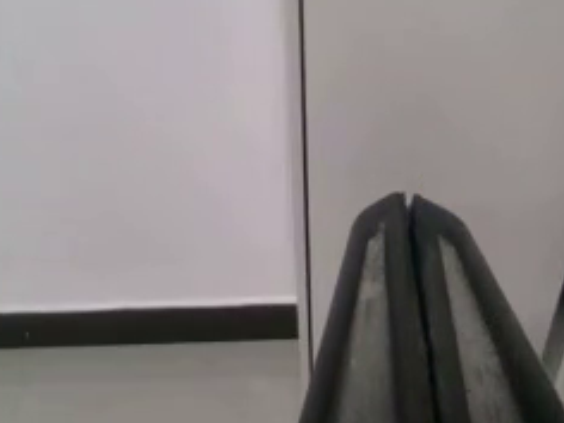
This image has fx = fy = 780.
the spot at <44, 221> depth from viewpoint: 102.0 centimeters
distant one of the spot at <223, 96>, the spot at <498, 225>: the spot at <223, 96>
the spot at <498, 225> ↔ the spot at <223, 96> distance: 37.1 centimeters
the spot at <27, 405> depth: 108.7 centimeters
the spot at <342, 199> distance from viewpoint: 63.7 centimeters
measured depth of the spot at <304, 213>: 63.7 centimeters
